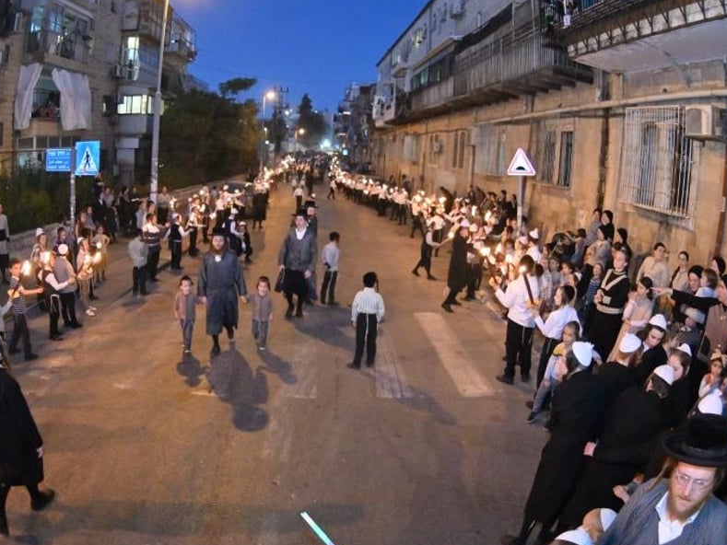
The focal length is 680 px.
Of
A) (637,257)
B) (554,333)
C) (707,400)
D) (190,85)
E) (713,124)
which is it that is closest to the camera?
(707,400)

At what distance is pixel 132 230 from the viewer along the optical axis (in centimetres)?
2287

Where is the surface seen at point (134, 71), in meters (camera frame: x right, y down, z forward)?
(-12.07, -10.64, 35.06)

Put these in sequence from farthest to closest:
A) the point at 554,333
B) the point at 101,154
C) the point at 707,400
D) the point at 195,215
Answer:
the point at 101,154
the point at 195,215
the point at 554,333
the point at 707,400

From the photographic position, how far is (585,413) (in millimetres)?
5118

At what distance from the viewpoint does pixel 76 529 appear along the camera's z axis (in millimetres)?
5354

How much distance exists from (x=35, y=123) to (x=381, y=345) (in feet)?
69.8

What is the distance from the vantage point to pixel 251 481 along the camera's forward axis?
6.31 meters

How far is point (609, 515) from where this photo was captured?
4.08 m

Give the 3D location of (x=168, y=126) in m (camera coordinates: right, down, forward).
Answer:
(-10.56, -7.90, 36.05)

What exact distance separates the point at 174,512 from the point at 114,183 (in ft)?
89.5

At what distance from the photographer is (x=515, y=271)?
12.0m

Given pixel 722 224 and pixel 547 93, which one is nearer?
pixel 722 224

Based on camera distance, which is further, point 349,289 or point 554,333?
point 349,289

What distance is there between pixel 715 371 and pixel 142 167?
113 ft

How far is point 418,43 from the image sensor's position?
46397mm

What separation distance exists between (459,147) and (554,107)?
12632mm

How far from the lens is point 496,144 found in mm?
25660

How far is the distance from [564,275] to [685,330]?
2.62 metres

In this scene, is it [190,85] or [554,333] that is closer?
[554,333]

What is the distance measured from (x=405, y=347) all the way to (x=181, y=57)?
1470 inches

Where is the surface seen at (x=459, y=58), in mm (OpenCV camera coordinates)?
(4026, -9121, 29500)

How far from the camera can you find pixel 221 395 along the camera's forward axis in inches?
329
